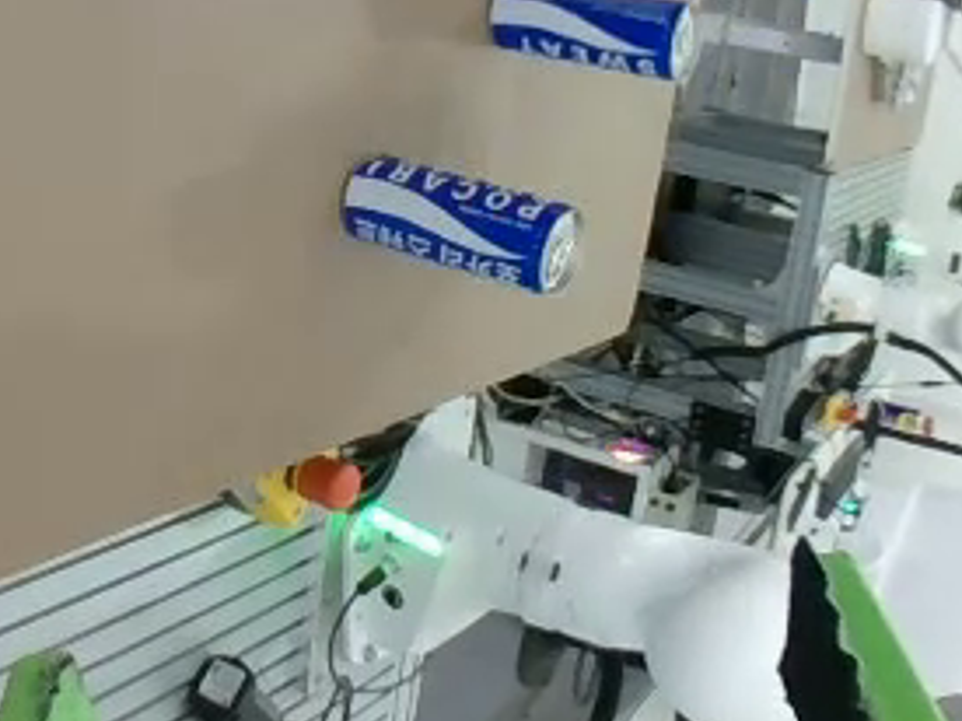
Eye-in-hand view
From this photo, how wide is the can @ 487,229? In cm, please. Best guess: 5.0 cm.
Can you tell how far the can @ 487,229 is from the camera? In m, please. Its depth is about 0.676 m.
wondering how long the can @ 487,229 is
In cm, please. My estimate is 13.9 cm.
